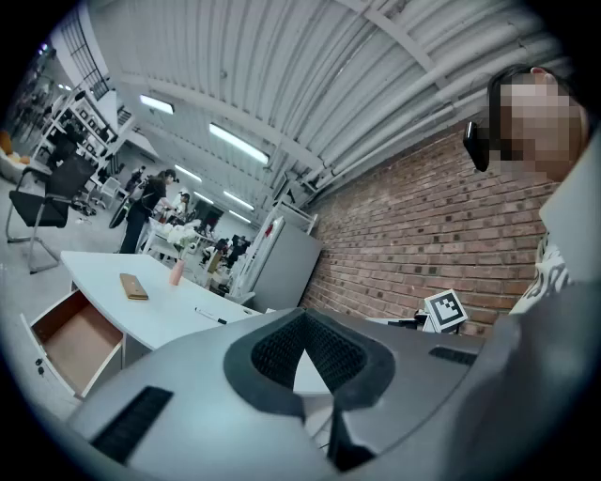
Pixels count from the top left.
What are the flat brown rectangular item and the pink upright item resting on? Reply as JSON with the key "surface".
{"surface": "white table"}
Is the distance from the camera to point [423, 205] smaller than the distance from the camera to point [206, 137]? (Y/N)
Y
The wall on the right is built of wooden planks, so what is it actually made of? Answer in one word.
Brick
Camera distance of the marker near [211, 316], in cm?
51 cm
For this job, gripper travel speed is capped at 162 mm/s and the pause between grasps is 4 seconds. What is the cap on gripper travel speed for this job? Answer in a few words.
162 mm/s
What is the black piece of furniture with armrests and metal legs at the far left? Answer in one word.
Chair
